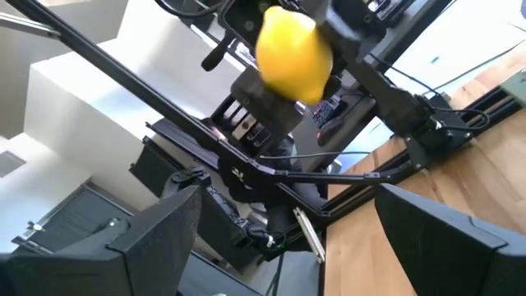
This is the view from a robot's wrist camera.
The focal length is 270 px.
how far from the lemon are the gripper tips right now
Report lengths in meters. -> Around 0.075 m
